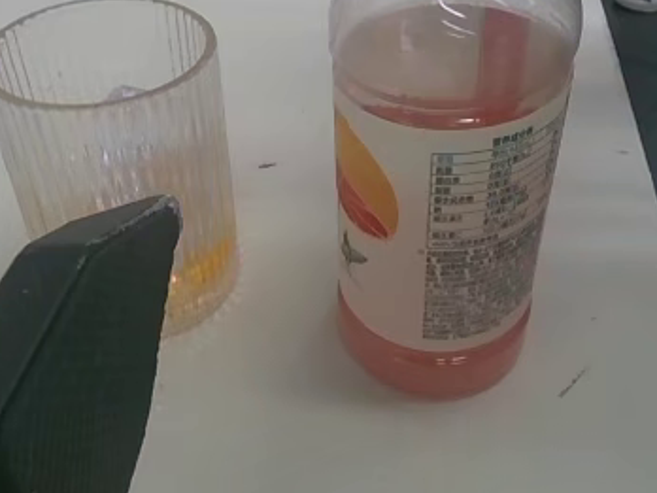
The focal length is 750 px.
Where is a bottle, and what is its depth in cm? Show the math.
Pixel: (454, 46)
Edges: (330, 39), (575, 44)
Apparent span = √((575 - 330)² + (44 - 39)²) = 245 px
True span ≈ 5.8 cm
Distance from the camera = focal length × true span / apparent span = 750 × 5.8 / 245 = 17.8 cm
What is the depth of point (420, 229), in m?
0.187
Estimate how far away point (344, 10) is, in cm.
16.9
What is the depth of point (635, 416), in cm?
22.0
